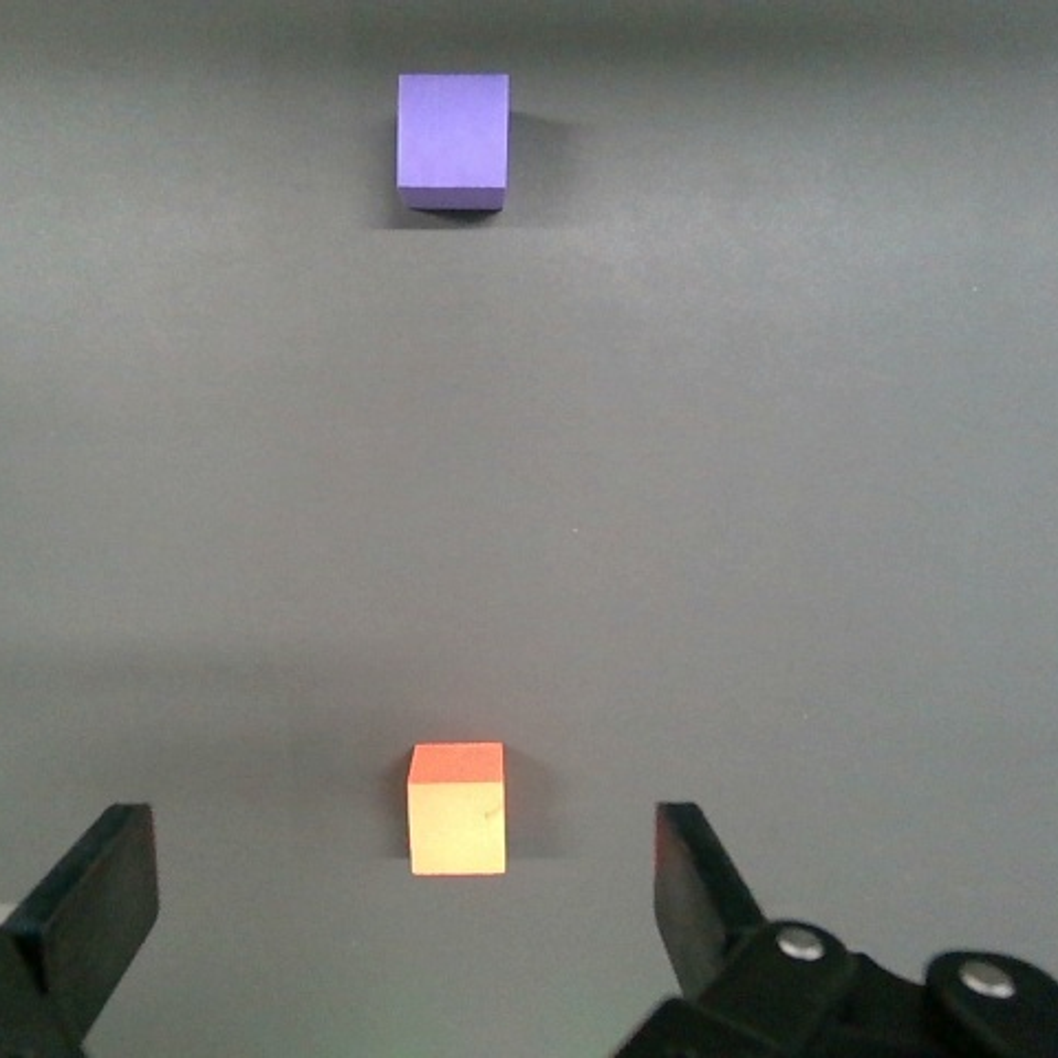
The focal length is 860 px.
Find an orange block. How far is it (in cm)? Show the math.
Pixel: (457, 812)
Edges: (456, 741), (456, 876)
Span in the image = 876 - 741 = 135 px
Real span ≈ 8.5 cm
Depth = focal length * real span / span in the image = 860 * 8.5 / 135 = 54.1 cm
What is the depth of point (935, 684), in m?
0.57
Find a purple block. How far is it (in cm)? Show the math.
Pixel: (457, 137)
Edges: (395, 143), (508, 143)
Span in the image = 508 - 395 = 113 px
Real span ≈ 6.3 cm
Depth = focal length * real span / span in the image = 860 * 6.3 / 113 = 47.9 cm
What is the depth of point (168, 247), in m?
0.55
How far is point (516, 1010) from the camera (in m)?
0.62
